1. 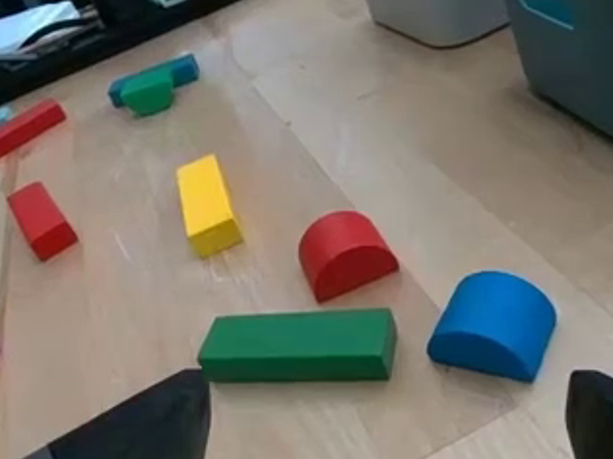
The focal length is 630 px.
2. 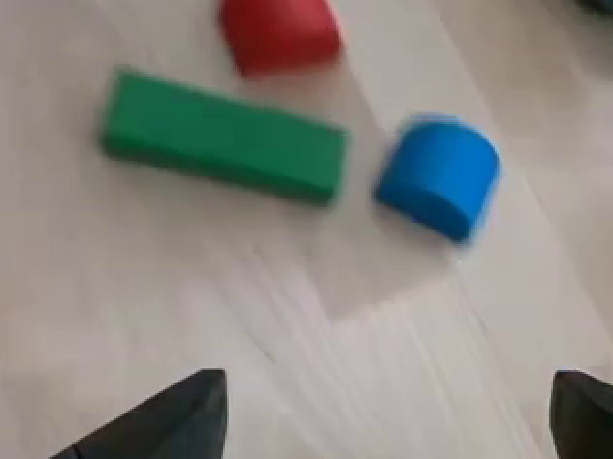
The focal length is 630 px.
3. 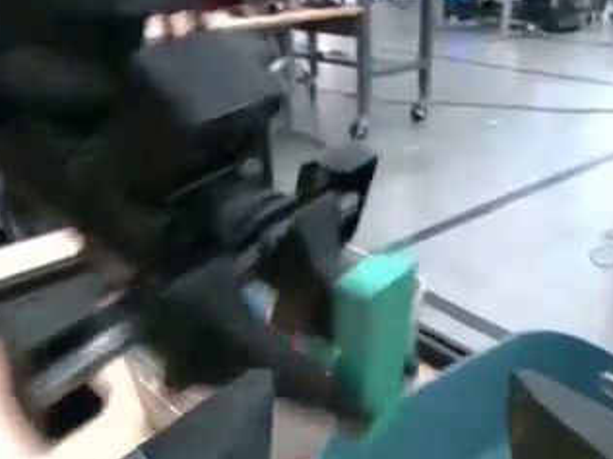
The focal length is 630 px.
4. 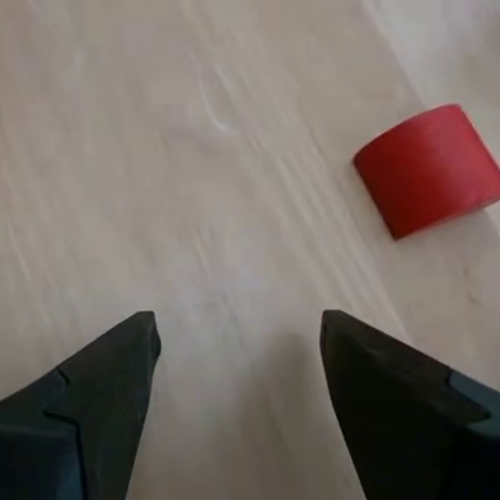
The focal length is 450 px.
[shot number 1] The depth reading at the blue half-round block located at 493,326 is 20.3 centimetres.
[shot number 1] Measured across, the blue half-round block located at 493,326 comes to 3.6 centimetres.
